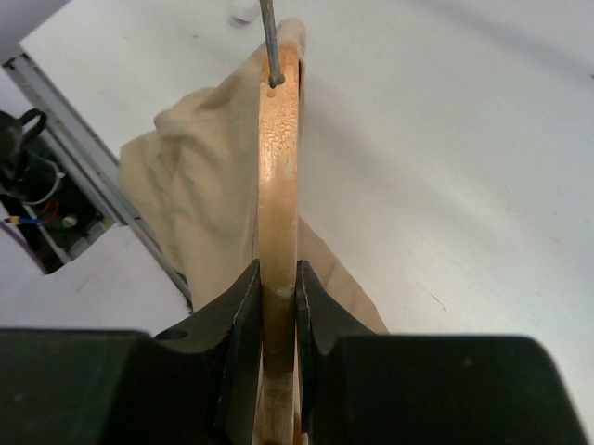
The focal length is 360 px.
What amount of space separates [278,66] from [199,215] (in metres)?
0.33

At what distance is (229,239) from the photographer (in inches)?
15.34

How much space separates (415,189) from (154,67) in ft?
1.39

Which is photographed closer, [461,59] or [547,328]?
[547,328]

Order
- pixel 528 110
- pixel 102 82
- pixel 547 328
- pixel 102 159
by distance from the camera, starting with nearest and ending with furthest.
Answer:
1. pixel 547 328
2. pixel 528 110
3. pixel 102 159
4. pixel 102 82

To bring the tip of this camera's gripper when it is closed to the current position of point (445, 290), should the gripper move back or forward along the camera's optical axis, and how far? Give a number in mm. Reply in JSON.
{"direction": "forward", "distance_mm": 232}

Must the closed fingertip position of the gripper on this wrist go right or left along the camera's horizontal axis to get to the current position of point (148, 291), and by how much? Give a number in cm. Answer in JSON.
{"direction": "left", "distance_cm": 17.3}

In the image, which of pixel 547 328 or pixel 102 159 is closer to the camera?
pixel 547 328

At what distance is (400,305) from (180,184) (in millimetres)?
290

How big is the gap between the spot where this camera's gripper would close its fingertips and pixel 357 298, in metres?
0.26

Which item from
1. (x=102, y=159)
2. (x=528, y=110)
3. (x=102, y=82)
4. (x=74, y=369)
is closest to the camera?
(x=74, y=369)

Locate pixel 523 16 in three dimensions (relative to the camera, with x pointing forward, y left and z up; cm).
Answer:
(46.3, -29.2, 27.3)

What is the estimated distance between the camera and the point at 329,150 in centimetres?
45.4

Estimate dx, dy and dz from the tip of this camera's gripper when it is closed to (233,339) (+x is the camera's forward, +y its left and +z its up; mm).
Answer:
(-74, 7, -7)

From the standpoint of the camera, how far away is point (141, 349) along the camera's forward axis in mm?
38

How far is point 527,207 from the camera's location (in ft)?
1.29

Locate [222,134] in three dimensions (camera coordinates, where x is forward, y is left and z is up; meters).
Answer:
(0.423, 0.088, 0.109)

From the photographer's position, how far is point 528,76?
437 millimetres

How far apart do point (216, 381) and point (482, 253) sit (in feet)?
1.28

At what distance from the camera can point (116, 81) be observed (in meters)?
0.55

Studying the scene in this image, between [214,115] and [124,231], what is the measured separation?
189 millimetres

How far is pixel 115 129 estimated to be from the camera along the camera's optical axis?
1.712 ft

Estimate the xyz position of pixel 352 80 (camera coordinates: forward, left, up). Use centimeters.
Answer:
(47.9, -7.2, 19.6)

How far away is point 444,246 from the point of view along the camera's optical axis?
396 mm

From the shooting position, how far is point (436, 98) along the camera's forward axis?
1.476ft

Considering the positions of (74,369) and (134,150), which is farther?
(134,150)

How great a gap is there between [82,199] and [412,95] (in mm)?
457
